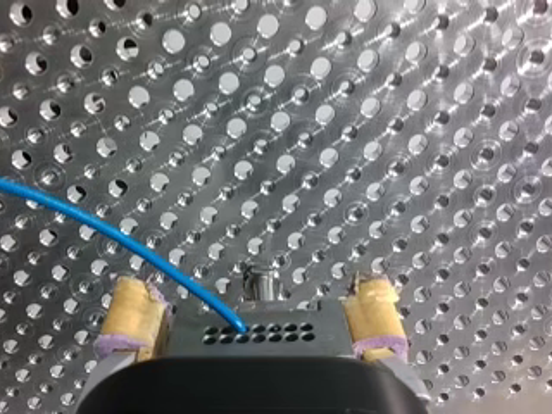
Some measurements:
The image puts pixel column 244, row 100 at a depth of 23 cm.
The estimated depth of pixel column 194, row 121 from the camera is 23 cm.
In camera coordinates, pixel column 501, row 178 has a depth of 25 cm.
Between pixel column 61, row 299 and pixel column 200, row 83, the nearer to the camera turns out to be pixel column 200, row 83.
